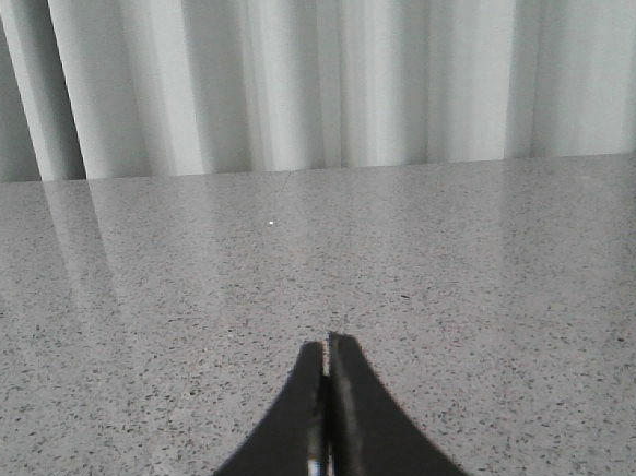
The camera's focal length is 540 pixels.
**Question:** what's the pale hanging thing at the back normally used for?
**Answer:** it's normally used to block light or give some privacy.

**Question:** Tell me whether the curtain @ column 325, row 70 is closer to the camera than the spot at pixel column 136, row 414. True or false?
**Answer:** False.

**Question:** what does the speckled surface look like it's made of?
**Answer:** it looks like granite or a similar speckled stone.

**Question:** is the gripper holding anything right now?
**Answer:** no, it doesn't seem to be holding anything.

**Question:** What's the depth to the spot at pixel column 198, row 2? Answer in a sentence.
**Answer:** Looking through the camera, the spot at pixel column 198, row 2 is about 64.4 centimetres away.

